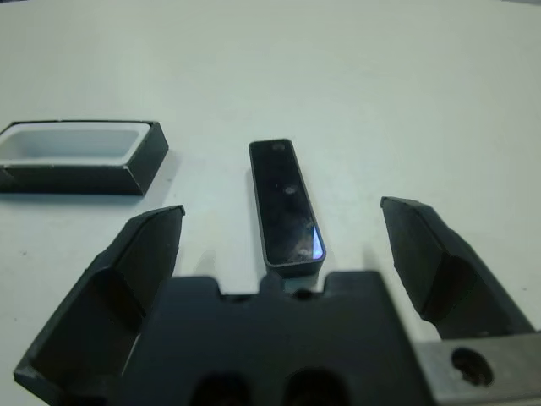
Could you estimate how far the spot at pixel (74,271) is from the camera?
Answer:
11.9 centimetres
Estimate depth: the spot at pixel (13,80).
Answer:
25.9 centimetres
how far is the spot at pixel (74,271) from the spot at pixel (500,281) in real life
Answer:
20.1 centimetres
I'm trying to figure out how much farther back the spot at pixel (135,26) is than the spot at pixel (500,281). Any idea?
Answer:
24.1 centimetres
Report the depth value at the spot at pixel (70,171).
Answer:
13.7 centimetres
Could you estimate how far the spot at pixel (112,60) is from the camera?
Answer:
28.0 centimetres
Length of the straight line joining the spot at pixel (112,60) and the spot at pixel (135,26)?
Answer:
12.4 centimetres
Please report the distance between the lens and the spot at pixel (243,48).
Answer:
29.4 centimetres
